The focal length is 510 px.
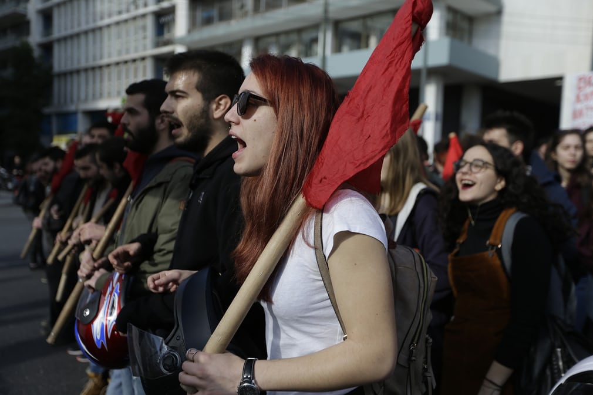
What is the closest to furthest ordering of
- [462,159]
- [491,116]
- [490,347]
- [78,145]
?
[490,347]
[462,159]
[491,116]
[78,145]

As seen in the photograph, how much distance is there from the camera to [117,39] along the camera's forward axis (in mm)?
38969

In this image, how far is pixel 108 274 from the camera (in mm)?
2635

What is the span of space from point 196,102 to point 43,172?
205 inches

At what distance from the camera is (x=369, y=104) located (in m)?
1.28

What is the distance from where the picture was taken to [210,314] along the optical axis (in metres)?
1.54

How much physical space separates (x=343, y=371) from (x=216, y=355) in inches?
12.4

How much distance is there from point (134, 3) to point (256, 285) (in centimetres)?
3989

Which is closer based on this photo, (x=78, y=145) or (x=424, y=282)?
(x=424, y=282)

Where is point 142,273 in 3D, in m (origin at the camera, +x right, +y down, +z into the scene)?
(-0.77, 0.38, 2.53)

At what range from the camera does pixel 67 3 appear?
143ft

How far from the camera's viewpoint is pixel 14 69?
1505 inches

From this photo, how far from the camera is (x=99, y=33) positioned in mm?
40688

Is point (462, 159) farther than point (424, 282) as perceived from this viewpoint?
Yes

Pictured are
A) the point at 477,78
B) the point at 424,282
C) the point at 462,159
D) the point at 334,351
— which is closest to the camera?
the point at 334,351

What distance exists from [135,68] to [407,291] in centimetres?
3856

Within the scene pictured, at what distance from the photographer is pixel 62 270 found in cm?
454

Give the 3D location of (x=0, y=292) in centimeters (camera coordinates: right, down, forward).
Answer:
(-369, 119, 636)

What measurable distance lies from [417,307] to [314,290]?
321mm

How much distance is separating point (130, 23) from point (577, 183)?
126ft

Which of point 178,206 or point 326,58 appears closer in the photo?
point 178,206

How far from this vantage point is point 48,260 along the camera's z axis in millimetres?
4805

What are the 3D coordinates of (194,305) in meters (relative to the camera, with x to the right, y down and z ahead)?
(-0.31, 0.33, 1.56)
